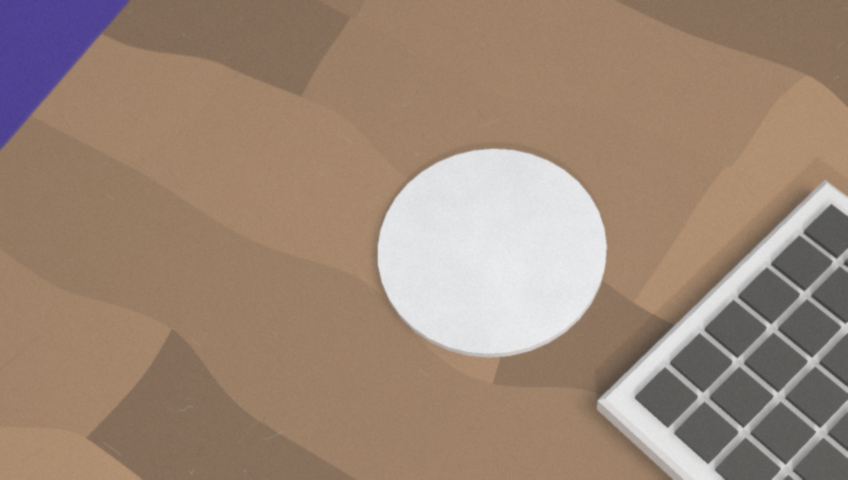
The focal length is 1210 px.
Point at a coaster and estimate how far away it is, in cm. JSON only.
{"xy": [492, 253], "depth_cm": 48.7}
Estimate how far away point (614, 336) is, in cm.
47.0
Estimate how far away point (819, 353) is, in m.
0.44
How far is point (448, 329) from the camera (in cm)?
47.4
